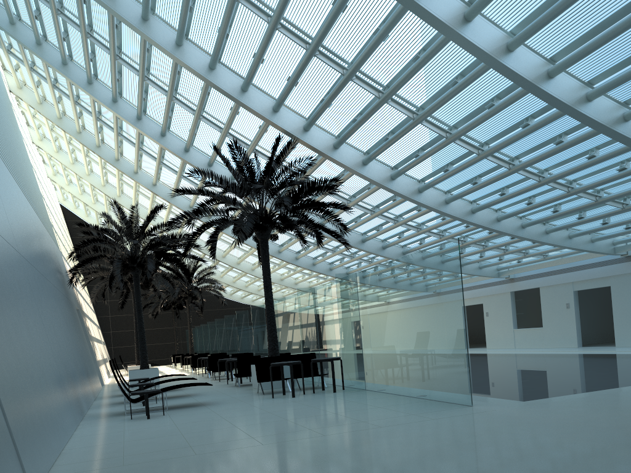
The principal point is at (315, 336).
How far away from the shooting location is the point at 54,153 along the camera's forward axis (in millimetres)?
29342

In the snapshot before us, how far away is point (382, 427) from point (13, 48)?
22271 millimetres

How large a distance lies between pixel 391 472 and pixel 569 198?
13.3 m

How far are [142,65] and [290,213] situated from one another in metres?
6.46

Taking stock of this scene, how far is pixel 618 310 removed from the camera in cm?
1946

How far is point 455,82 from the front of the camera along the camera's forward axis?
11086mm

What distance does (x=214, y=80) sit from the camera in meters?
14.0

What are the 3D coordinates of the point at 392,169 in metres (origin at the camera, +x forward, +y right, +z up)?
(15.84, 2.26, 4.94)

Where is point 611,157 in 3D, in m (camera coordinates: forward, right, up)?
(11.84, 6.53, 3.95)

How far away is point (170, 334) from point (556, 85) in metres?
37.4

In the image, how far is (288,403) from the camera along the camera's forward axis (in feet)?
35.5

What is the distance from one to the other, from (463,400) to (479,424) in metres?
1.76

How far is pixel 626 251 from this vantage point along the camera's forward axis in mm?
18643

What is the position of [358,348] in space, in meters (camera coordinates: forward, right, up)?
(12.05, 0.97, -0.27)

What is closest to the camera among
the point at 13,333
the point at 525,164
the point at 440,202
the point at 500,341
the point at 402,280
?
the point at 13,333

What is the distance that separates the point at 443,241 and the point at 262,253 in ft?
30.3

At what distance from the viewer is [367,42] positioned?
11270 mm

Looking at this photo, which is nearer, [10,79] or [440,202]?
[440,202]

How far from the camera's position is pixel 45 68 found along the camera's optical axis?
19.6 metres

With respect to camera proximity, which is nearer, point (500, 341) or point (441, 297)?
point (441, 297)

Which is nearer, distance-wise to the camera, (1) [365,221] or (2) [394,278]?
(2) [394,278]

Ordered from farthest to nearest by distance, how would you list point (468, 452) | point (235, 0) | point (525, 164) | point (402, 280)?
point (525, 164) → point (235, 0) → point (402, 280) → point (468, 452)

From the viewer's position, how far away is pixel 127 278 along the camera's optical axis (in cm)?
2363
